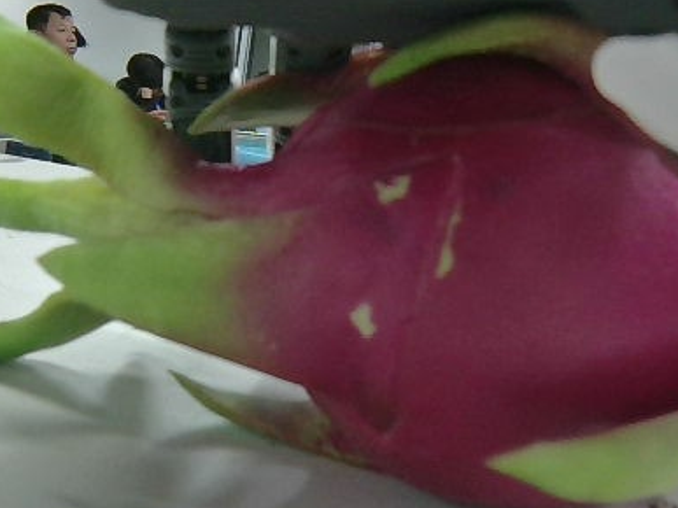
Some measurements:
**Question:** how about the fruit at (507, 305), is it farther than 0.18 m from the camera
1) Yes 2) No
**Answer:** 2

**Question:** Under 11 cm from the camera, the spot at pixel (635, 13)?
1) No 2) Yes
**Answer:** 2

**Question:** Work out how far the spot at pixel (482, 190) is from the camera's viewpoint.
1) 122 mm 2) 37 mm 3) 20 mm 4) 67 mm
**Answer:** 1

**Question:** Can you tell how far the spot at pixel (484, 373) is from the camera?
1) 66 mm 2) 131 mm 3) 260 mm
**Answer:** 2

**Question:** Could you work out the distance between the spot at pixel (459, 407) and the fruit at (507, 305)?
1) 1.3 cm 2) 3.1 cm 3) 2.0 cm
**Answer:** 2

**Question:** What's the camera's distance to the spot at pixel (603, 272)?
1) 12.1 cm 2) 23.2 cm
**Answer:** 1

